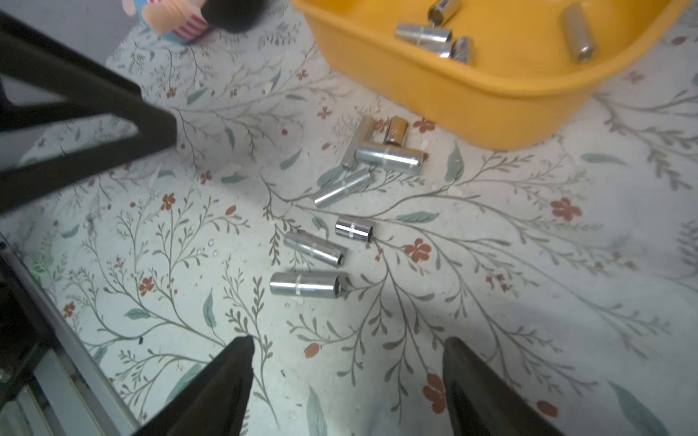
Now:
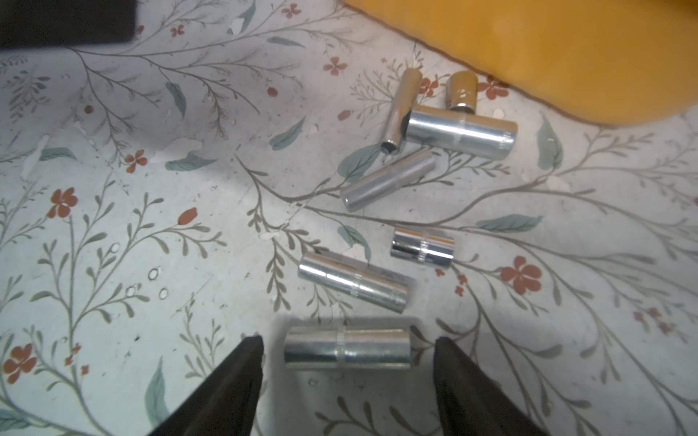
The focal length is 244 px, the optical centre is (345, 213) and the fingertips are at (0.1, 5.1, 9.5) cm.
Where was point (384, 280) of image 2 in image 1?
[328, 247]
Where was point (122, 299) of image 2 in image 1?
[195, 255]
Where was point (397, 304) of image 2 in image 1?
[333, 261]
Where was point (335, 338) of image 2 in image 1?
[296, 277]
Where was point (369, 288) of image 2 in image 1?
[319, 251]
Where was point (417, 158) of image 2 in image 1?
[358, 175]
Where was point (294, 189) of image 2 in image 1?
[290, 194]
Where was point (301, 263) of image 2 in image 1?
[285, 236]
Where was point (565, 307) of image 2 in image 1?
[441, 271]
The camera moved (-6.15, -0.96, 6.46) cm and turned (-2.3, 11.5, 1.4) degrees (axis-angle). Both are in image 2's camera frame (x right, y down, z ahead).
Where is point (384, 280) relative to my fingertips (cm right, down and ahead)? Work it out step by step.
Match in image 1: (328, 247)
Lens distortion: small
Corrected for the turn = (328, 247) rotated by (2.3, -11.5, -1.4) degrees = (278, 239)
Parallax in x = 278 − 384 = -106 px
Pixels from centre = 278 − 345 = -67 px
Depth = (focal length × move right − pixels from centre × move ahead) ÷ parallax = (244 × (-6.15) − (-67) × 6.46) ÷ (-106) = (-1500.6 − (-432.82)) ÷ (-106) = -1067.78 ÷ (-106) = 10.1 cm
Right of the camera ≈ 1.6 cm
Down from the camera ≈ 2.6 cm
From the fingertips = (right, down, depth) − fingertips = (1.6, 2.6, 10.1) − (0.1, 5.1, 9.5) = (1.5, -2.5, 0.6) cm
Between the fingers? no
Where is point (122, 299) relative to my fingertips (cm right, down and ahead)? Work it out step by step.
Match in image 1: (195, 255)
Lens distortion: small
Corrected for the turn = (195, 255) rotated by (2.3, -11.5, -1.4) degrees = (120, 256)
Parallax in y = 256 − 299 = -43 px
Pixels from centre = 256 − 213 = 43 px
Depth = (focal length × move down − pixels from centre × move ahead) ÷ parallax = (244 × (-0.96) − 43 × 6.46) ÷ (-43) = (-234.24 − 277.78) ÷ (-43) = -512.02 ÷ (-43) = 11.9 cm
Right of the camera ≈ -10.9 cm
Down from the camera ≈ 3.9 cm
From the fingertips = (right, down, depth) − fingertips = (-10.9, 3.9, 11.9) − (0.1, 5.1, 9.5) = (-11.0, -1.2, 2.4) cm
Between the fingers? no
